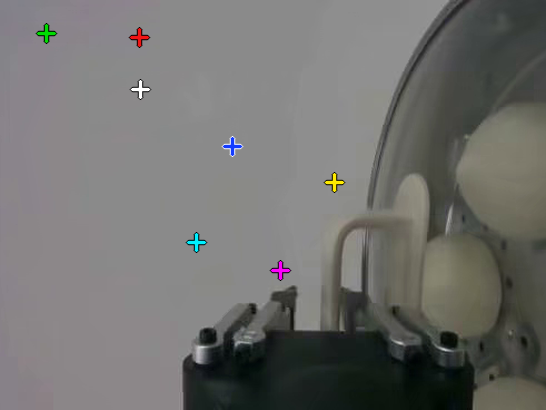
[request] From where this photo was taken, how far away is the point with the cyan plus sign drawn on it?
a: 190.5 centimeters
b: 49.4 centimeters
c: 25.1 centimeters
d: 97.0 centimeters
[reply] b
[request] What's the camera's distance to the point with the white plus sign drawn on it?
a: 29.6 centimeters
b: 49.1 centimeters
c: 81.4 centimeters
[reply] b
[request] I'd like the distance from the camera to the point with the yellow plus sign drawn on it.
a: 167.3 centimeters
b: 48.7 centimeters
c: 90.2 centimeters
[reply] b
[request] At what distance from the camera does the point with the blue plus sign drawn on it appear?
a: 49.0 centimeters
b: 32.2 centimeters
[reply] a
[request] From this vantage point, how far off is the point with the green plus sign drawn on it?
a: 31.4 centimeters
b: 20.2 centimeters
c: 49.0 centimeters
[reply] c
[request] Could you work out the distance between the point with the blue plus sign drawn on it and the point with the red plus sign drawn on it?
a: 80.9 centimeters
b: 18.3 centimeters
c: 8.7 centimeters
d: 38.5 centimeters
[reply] b
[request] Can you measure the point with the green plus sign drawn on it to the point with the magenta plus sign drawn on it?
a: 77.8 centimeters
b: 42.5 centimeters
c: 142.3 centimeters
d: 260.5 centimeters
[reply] b
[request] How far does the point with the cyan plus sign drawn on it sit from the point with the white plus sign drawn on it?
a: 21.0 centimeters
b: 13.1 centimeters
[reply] a
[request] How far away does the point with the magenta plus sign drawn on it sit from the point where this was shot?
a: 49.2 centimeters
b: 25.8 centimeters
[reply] a
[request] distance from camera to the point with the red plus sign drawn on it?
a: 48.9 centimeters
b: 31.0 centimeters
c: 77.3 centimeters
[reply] a
